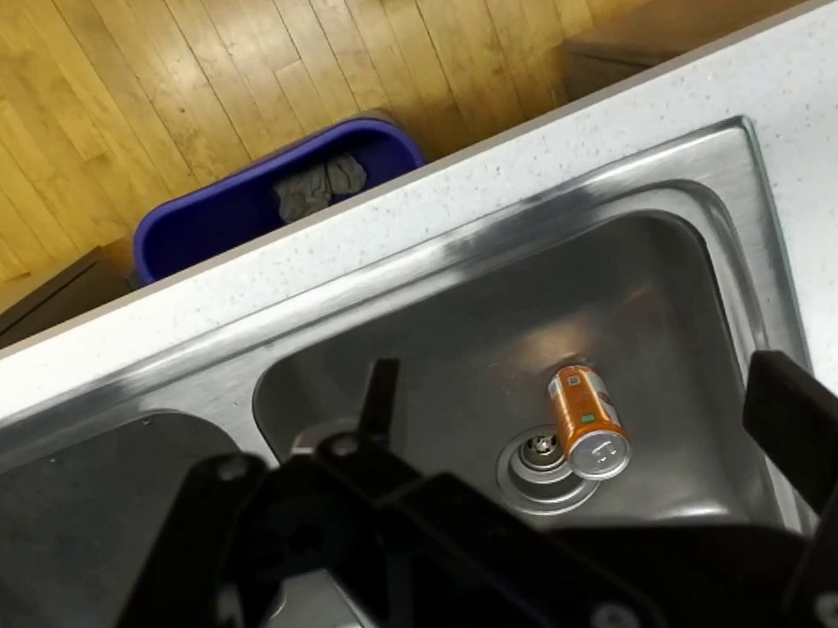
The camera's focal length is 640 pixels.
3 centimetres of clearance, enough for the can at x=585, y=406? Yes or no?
no

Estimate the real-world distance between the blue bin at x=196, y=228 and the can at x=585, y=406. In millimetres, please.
~646 millimetres

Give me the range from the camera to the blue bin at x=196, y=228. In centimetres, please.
I'd estimate 93.1 centimetres.

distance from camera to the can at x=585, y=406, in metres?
Maybe 0.567 metres.

